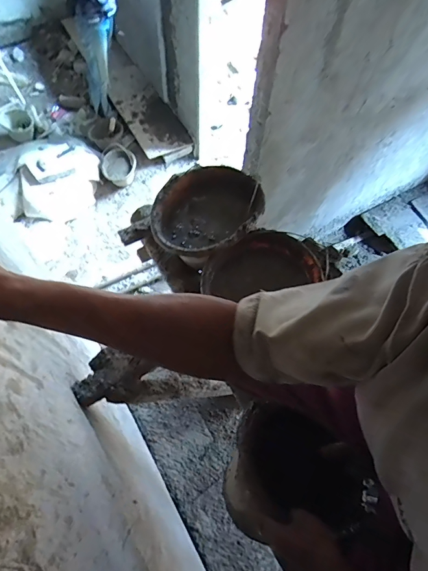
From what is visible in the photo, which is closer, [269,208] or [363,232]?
[269,208]

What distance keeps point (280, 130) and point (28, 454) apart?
4.663ft

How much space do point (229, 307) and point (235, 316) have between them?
0.040ft

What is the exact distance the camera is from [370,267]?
0.32 meters

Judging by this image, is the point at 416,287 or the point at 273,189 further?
the point at 273,189

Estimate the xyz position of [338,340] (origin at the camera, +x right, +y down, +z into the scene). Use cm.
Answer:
(9.8, 4.3, 29.6)

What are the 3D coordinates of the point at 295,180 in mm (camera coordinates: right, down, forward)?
(414, -532, 1910)

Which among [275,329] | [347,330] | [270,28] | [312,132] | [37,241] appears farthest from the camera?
[37,241]

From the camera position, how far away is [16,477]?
42.8 cm

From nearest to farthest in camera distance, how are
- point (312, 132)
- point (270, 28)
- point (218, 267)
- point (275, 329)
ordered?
point (275, 329) → point (218, 267) → point (270, 28) → point (312, 132)

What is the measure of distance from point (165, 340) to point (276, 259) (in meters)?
0.55

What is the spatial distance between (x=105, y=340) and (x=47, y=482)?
0.28m

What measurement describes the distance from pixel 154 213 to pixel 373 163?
1.74 metres

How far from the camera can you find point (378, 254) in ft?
8.79

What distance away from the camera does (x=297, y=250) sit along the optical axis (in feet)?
2.73

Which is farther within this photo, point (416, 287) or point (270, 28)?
point (270, 28)

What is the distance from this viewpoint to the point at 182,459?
6.779ft

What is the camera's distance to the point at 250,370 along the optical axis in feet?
1.22

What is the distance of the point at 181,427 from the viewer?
2.14 metres

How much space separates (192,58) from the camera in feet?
7.98

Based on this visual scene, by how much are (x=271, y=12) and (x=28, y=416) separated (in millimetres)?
1208

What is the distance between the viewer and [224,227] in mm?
893

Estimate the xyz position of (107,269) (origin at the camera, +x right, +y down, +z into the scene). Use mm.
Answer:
(-767, -115, 2720)
